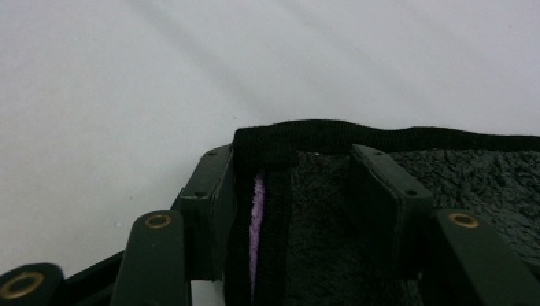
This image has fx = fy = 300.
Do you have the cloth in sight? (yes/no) yes
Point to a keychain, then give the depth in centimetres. not in view
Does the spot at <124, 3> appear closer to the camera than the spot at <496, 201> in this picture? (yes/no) no
